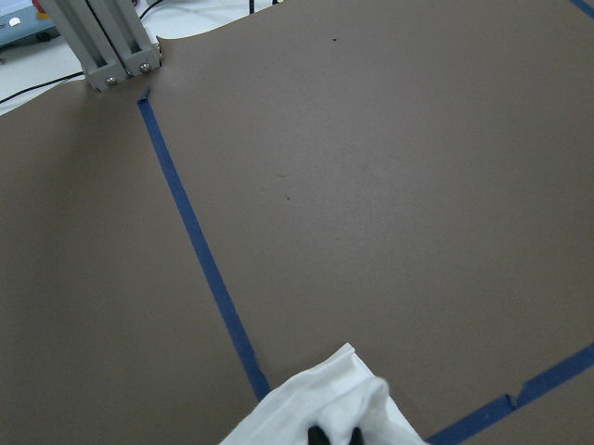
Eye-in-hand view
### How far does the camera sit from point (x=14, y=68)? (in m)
about 0.597 m

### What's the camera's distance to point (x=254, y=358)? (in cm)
about 27.1 cm

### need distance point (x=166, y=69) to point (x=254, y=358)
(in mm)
about 286 mm

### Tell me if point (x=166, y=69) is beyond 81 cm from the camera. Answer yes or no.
no

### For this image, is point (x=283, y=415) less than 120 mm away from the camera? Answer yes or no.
no

